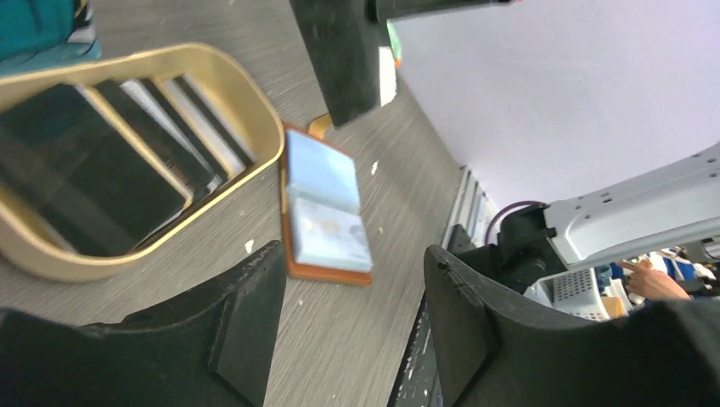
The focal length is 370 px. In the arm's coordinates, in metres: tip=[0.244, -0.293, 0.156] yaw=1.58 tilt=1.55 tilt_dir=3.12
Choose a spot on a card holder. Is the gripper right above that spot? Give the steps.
Card holder: at (83, 174)
Where the gripper would land: (188, 332)
Gap right in the picture ≈ -0.090 m
Gap up in the picture ≈ 0.051 m
Picture right, in the arm's axes = (cos(yaw), sin(yaw)) = (cos(1.58), sin(1.58)) = (-0.009, 1.000)
Picture up, in the arm's axes = (-sin(yaw), cos(yaw)) = (-1.000, -0.009)
Move = gap right · picture right + gap up · picture up = -0.090 · (-0.009, 1.000) + 0.051 · (-1.000, -0.009) = (-0.050, -0.090) m
Target = tip + move = (0.244, -0.293) + (-0.050, -0.090) = (0.194, -0.383) m
Length of the move = √((-0.050)² + (-0.090)²) = 0.103 m
Lined up (within 0.02 m)? 0.103 ≥ 0.02, so no
